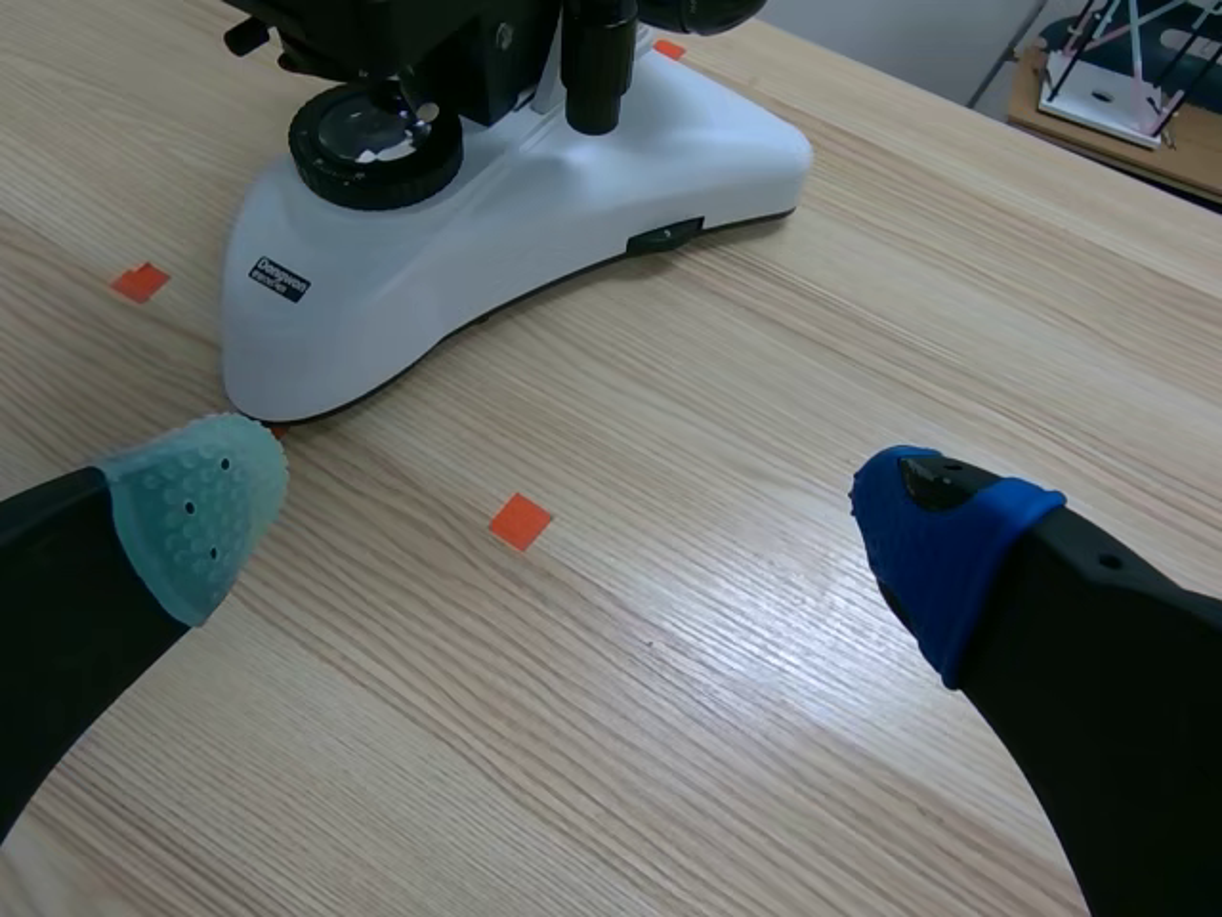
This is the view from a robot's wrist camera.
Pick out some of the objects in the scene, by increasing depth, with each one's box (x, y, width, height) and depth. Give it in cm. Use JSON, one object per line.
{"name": "white microscope", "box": [221, 0, 590, 424], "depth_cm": 29.9}
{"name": "orange tape square", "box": [489, 493, 63, 59], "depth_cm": 30.5}
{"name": "orange tape square", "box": [111, 262, 59, 42], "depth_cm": 34.3}
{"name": "white metal stand", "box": [1039, 52, 122, 97], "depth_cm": 105.8}

